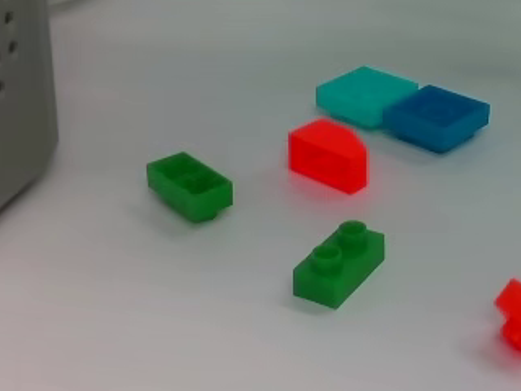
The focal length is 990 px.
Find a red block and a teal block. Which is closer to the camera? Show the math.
Red block: at (328, 152), depth ~ 36.0 cm
Teal block: at (360, 95), depth ~ 41.0 cm
Comparison: 36.0 < 41.0
Closer: red block
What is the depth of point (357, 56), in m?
0.484
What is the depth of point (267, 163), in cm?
38.0
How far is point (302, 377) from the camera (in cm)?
26.8
